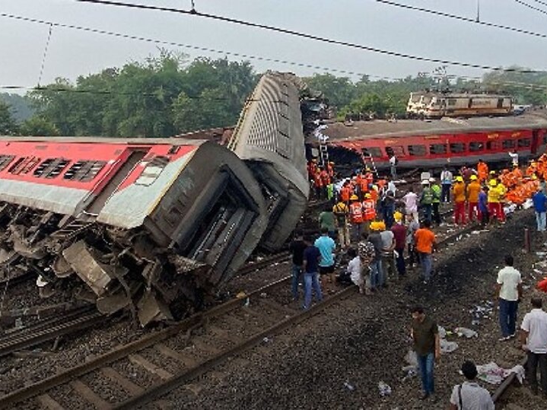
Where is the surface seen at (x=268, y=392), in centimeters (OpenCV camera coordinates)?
(-6, 229, 710)

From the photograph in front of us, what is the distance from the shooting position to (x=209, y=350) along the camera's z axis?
8.33 m

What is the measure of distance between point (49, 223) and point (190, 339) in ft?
10.8

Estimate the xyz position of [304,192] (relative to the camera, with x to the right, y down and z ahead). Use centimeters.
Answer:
(60, -23, 1092)

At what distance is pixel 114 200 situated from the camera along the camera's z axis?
30.0 feet

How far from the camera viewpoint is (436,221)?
14.7 metres

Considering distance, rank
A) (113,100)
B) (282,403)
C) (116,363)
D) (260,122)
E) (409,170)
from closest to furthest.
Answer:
(282,403) → (116,363) → (260,122) → (409,170) → (113,100)

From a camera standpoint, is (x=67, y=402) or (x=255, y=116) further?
(x=255, y=116)

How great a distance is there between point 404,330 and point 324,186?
8.84 meters

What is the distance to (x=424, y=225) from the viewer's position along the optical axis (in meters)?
11.2

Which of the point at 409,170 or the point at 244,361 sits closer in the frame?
the point at 244,361

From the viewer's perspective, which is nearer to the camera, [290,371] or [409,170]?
[290,371]

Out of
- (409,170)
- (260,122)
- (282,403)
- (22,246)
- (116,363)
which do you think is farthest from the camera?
(409,170)

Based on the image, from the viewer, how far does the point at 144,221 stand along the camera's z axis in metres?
8.11

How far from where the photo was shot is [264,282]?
11094mm

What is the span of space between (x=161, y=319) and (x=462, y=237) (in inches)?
297

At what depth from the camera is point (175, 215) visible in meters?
8.62

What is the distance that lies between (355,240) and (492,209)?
365cm

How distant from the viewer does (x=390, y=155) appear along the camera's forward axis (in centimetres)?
2105

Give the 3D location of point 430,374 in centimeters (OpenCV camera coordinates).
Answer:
(187, 203, 674)

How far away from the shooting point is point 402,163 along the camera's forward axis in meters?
21.2

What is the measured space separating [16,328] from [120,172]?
2.98 metres

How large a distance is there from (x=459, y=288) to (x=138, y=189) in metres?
5.76
